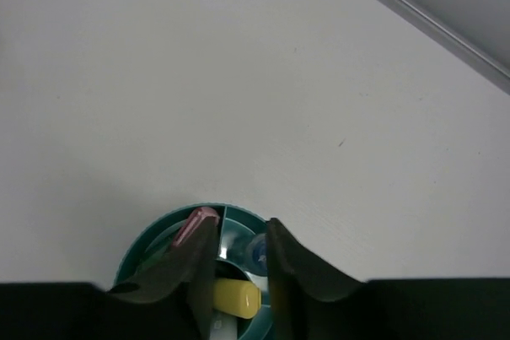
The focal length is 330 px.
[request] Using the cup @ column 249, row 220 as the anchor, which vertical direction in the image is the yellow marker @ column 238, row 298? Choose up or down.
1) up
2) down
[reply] 2
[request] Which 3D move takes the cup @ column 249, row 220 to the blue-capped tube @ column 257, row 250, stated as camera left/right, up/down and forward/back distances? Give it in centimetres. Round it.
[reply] 1 cm right; 2 cm down; 4 cm back.
